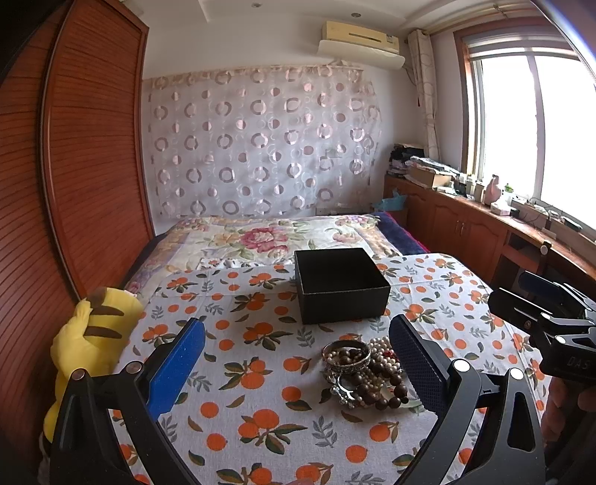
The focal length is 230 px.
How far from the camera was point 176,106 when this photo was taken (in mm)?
1594

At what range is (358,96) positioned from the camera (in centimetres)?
179.8

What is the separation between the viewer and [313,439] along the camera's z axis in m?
0.169

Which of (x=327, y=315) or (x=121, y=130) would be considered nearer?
(x=327, y=315)

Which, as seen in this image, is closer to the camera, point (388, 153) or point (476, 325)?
point (476, 325)

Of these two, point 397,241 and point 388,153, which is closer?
point 397,241

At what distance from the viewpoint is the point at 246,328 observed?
31.2 centimetres

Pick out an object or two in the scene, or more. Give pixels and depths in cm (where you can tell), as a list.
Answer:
- open black box [341, 285]
- cloth [260, 373]: 24.5 cm

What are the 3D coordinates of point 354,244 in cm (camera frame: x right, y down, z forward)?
(30.4, -5.1, 119.3)

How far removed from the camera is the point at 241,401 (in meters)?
0.208

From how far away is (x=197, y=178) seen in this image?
1951mm

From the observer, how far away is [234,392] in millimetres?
218

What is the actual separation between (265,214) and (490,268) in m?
1.981

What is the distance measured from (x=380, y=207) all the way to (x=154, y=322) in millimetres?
1928

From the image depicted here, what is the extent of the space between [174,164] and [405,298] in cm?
221.0

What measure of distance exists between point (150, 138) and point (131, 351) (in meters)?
2.227

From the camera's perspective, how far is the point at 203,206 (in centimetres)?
208.0

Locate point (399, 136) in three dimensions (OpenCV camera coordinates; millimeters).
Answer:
(1083, -1241, 2023)
